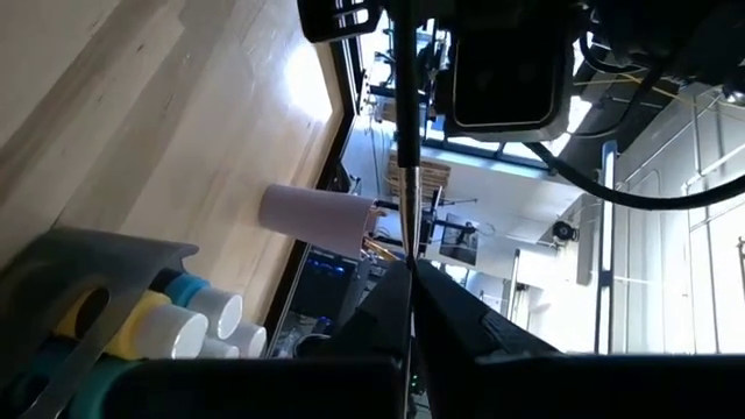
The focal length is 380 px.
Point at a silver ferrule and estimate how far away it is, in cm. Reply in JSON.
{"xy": [410, 187], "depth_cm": 9.6}
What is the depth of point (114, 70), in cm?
22.2
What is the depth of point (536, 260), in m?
4.56
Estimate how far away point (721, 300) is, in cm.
255.5
